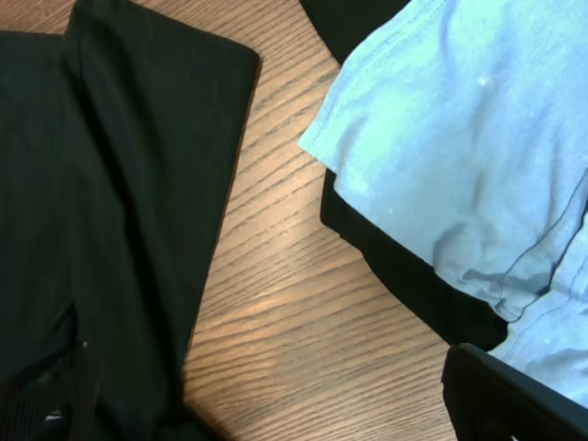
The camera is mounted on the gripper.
For the spot at 173,200 versus the spot at 572,161, the deeper object is the spot at 173,200.
The spot at 336,174 sits 9.8in from the camera.
In camera coordinates, the spot at 256,96 has a depth of 10.2in.
